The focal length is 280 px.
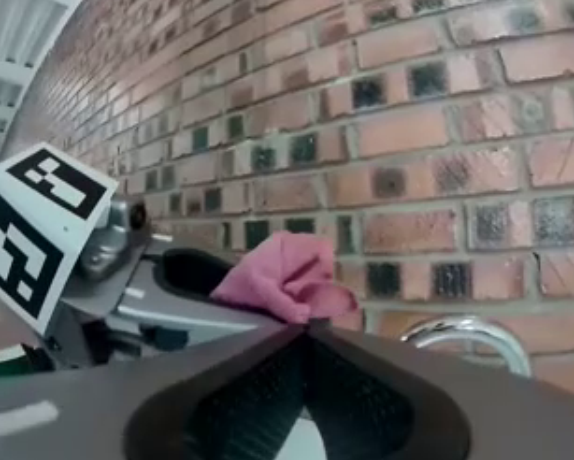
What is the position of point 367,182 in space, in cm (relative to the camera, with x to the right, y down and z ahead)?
(10.1, -5.9, 34.0)

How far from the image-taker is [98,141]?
80.5 cm

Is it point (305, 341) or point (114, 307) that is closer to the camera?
point (305, 341)

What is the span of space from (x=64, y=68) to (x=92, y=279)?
70.99 inches

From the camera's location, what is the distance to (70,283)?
5.11 inches

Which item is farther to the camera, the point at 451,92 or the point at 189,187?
the point at 189,187

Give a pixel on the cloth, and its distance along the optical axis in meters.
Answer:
[288,277], 0.176 meters

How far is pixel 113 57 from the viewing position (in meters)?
0.777

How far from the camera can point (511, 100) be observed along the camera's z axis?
23.7 cm

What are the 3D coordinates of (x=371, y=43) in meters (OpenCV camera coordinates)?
(0.112, -0.248, 0.318)

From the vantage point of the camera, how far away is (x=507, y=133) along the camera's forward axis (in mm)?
245

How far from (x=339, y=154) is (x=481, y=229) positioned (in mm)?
197

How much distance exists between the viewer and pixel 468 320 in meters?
0.216

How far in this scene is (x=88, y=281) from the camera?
137mm

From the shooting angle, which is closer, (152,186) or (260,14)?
(260,14)

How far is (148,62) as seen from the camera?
24.75 inches

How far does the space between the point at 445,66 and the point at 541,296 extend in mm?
286

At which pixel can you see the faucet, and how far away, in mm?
(468, 324), 214 mm

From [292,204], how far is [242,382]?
341mm
